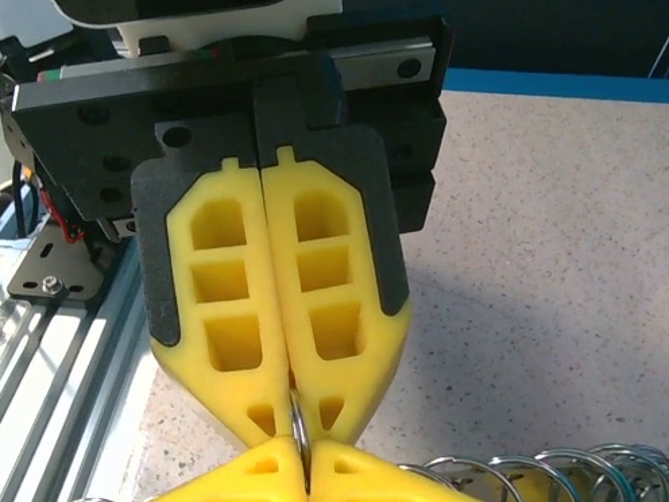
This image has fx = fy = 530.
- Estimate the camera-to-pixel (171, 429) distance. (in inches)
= 12.2
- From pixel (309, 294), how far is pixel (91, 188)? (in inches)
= 2.6
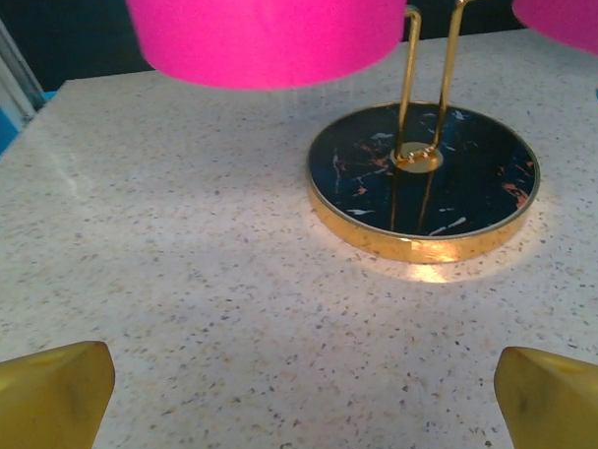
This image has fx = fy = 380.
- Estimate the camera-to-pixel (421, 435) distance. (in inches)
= 6.5
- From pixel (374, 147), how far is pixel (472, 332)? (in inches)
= 5.6
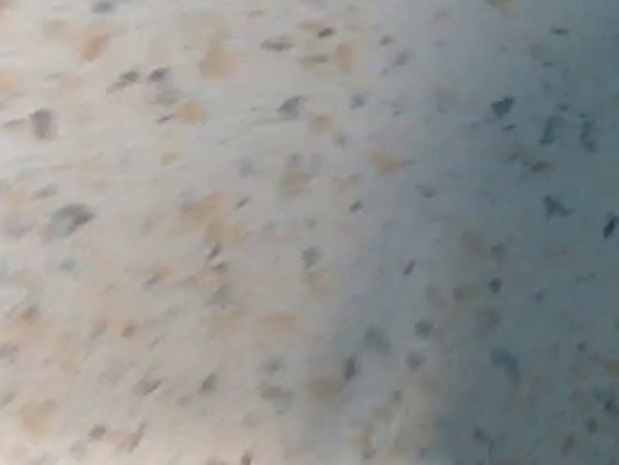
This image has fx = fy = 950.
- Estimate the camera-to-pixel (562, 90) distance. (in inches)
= 3.7
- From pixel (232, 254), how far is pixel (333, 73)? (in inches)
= 1.0
